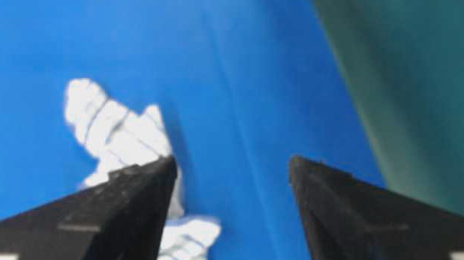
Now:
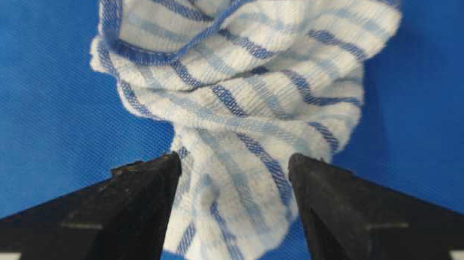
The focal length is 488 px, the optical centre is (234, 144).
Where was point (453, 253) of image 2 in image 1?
on the gripper
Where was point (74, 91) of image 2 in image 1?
out of view
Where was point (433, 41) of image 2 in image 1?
[238, 231]
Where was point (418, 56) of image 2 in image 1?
[231, 238]
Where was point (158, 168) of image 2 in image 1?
on the gripper
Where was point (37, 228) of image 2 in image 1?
on the gripper
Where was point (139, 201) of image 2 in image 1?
on the gripper
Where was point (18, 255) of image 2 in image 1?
on the gripper
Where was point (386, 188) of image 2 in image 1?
on the gripper
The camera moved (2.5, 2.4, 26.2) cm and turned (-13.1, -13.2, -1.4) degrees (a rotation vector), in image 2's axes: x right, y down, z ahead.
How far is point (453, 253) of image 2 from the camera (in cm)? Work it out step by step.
In image 1: it moves with the camera, so can't triangulate
Depth by eye ≈ 7.8 cm
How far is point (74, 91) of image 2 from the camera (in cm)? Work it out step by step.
In image 1: out of view, so can't triangulate
Depth by eye ≈ 22.7 cm
